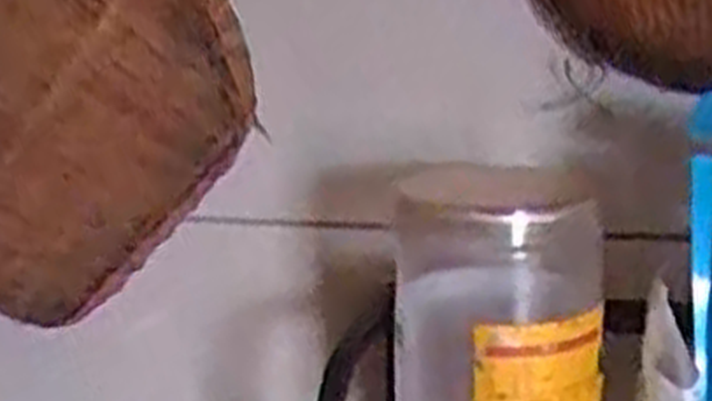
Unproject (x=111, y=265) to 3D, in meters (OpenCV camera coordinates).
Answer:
(-0.131, 0.035, 0.668)

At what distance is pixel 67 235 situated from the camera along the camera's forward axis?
649 millimetres

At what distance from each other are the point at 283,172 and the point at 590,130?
155 millimetres

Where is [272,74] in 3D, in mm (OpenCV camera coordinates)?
(-42, -63, 630)

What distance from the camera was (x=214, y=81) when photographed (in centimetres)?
61.2

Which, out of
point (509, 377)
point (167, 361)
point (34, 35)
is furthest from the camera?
point (167, 361)

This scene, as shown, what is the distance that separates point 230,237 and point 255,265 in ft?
0.067

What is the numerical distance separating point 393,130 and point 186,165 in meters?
0.106

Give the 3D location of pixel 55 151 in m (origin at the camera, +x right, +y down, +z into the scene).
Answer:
(-0.147, -0.024, 0.608)

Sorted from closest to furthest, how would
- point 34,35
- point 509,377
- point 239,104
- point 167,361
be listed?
point 509,377
point 34,35
point 239,104
point 167,361

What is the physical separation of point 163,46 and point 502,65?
0.537ft

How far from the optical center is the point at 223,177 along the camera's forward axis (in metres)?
0.644

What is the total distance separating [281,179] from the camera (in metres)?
0.645

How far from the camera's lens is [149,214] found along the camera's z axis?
65.0 centimetres

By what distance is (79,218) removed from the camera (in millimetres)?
641

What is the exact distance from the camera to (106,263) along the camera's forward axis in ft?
2.189

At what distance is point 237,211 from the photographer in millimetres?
656

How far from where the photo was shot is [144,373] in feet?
2.325

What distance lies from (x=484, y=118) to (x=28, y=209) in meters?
0.234

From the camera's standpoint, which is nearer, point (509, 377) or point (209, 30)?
point (509, 377)

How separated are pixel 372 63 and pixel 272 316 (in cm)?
15.0

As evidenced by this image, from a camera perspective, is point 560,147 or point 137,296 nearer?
point 560,147

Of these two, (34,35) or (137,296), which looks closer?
(34,35)
